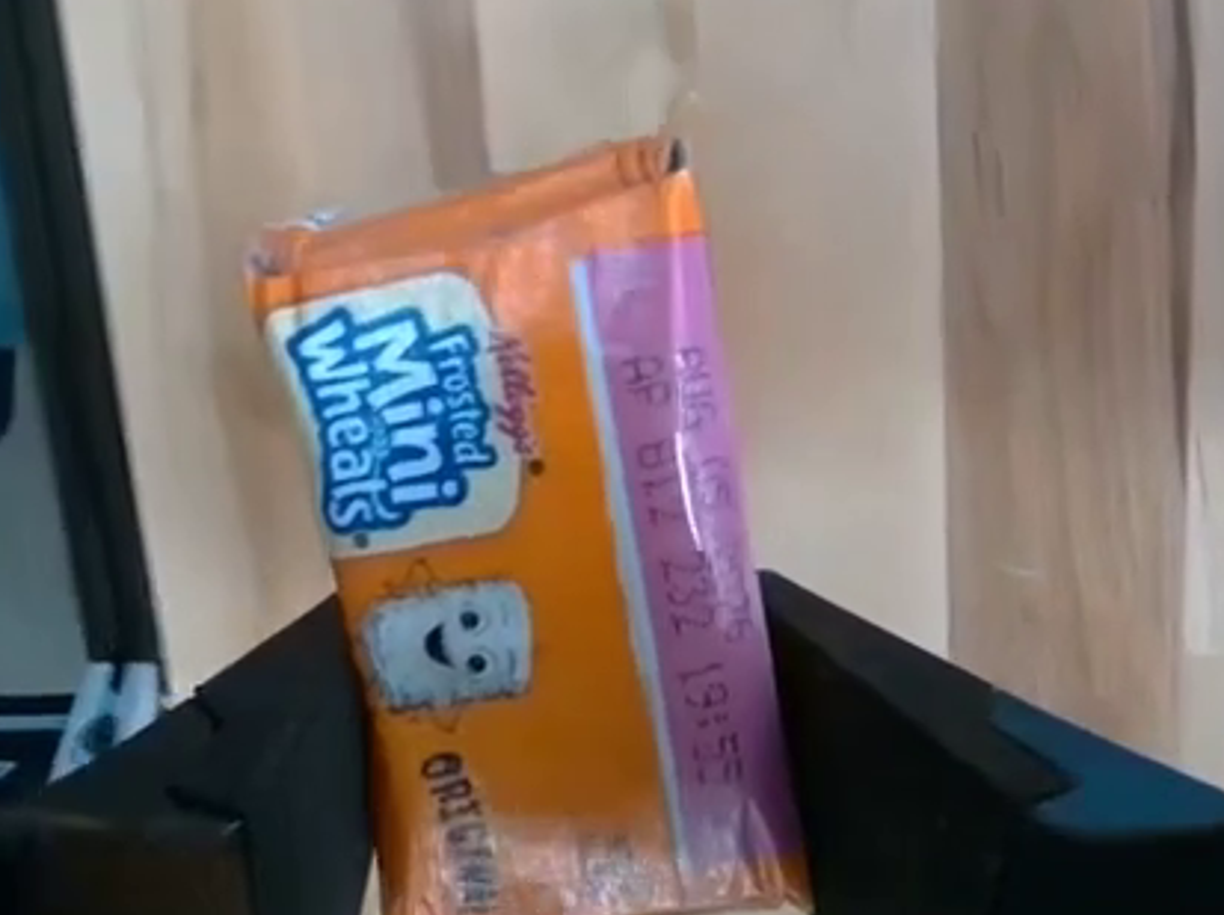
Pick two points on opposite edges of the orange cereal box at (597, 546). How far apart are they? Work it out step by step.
Actual span ≈ 3.6 cm
Edge pixels: (342, 599), (742, 516)
Span in the image = sqrt((742 - 342)^2 + (599 - 516)^2) = 409 px
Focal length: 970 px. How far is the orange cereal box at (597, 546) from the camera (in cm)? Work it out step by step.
Depth = focal length * actual span / span in the image = 970 * 3.6 / 409 = 8.5 cm
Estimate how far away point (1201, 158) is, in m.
0.175
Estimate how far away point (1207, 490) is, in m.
0.186
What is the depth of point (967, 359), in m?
0.190
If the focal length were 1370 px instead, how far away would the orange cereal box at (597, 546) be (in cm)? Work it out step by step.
Depth = focal length * actual span / span in the image = 1370 * 3.6 / 409 = 12.1 cm
